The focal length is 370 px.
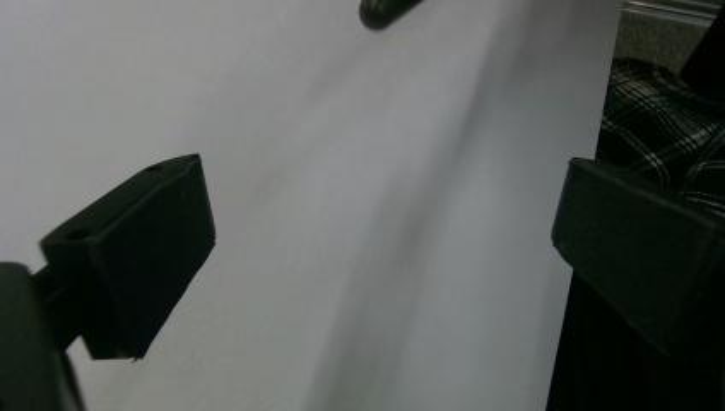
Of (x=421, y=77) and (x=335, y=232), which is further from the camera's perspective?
(x=421, y=77)

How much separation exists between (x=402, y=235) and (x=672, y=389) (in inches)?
5.67

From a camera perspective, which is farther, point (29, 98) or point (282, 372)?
point (29, 98)

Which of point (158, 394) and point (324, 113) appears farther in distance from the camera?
point (324, 113)

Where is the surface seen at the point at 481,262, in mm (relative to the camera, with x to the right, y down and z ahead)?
(56, 27, 174)

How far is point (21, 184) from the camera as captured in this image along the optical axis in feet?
0.694

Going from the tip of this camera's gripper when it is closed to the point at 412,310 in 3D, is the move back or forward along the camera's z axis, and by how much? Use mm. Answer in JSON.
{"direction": "forward", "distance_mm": 61}

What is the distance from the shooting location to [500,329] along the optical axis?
0.162 meters

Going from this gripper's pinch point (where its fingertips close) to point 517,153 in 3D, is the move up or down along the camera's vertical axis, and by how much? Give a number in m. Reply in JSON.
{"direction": "up", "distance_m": 0.023}

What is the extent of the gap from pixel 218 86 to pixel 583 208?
0.213m

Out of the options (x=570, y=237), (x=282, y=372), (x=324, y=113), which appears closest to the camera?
(x=570, y=237)

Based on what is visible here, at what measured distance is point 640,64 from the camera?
0.286m

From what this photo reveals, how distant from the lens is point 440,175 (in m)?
0.193

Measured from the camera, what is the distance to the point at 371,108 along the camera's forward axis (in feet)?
0.696

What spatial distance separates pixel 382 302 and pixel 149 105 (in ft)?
0.603

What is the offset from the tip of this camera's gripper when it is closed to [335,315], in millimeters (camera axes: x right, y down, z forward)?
(-17, 55, 63)

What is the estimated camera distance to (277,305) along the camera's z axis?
174 mm

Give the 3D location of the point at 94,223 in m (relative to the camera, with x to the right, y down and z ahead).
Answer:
(-0.045, 0.003, 0.062)

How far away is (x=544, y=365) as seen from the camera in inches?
6.12

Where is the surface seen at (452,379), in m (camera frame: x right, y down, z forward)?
(0.038, 0.073, 0.156)

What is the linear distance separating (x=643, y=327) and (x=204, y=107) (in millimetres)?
229

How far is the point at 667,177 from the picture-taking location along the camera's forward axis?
23.3cm

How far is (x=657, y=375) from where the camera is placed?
18.0cm

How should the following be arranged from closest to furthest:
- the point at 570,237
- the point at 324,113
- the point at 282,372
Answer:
the point at 570,237 → the point at 282,372 → the point at 324,113

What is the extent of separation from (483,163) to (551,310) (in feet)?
0.255

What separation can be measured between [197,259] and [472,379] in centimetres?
12.6

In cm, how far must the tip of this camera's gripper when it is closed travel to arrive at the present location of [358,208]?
8.3
